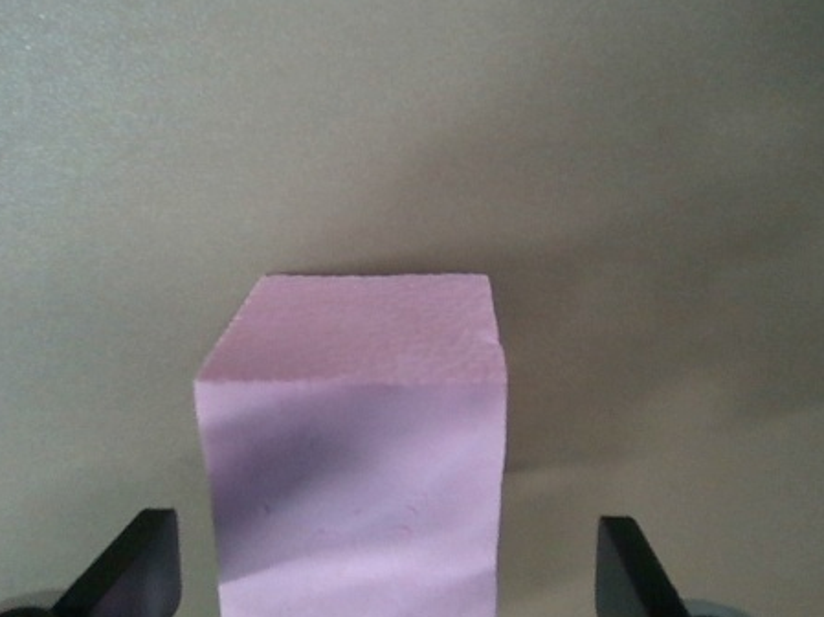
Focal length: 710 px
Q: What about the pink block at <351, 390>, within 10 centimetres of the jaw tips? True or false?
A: True
